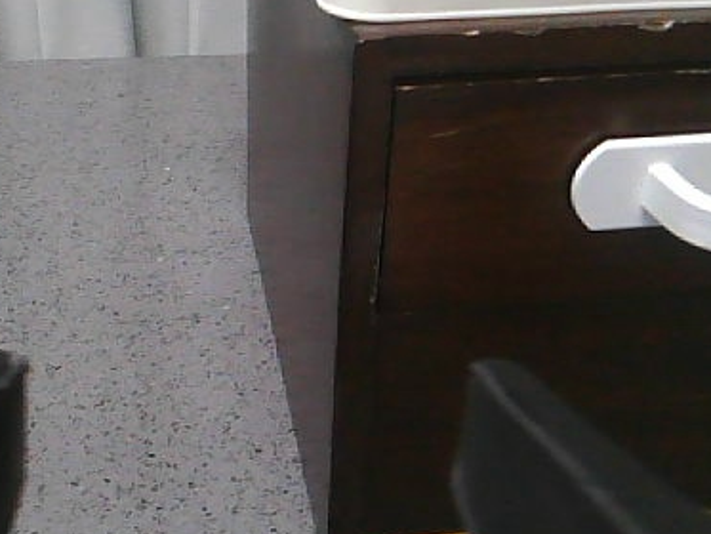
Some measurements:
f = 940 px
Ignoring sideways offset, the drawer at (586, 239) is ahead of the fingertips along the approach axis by 16.2 centimetres.
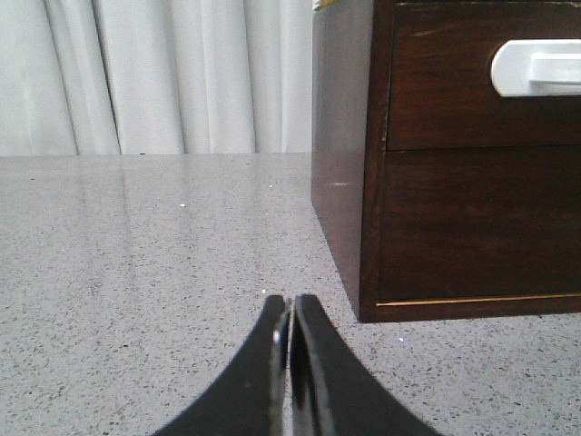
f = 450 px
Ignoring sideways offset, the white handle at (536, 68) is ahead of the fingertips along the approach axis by 15.3 centimetres.
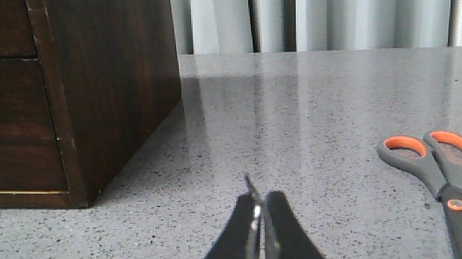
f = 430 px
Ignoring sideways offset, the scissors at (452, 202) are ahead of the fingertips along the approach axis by 14.4 centimetres.
